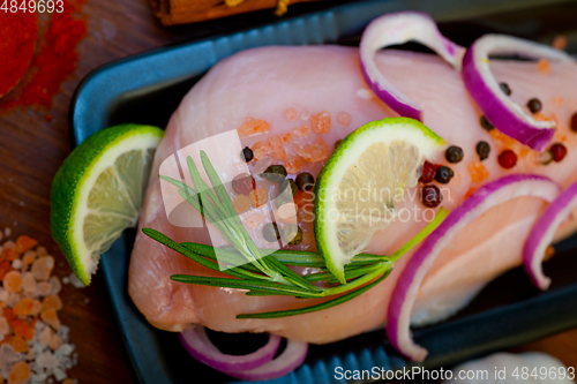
Is the rosemary leaf at (317, 306) out past 10 cm from the camera? Answer: Yes
What's the distance from my viewpoint to the surface at (112, 49)? Roughly is fine. Answer: 21 cm
From this vantage point, how far off is the green herb garnish? Roughly is fine. Answer: 16 cm
Who is nearer to the camera, the surface at (568, 32) or the lime slice at (368, 185)? Answer: The lime slice at (368, 185)
What's the distance to the surface at (216, 115) from the camera position? Roughly is fine. Answer: 18 cm
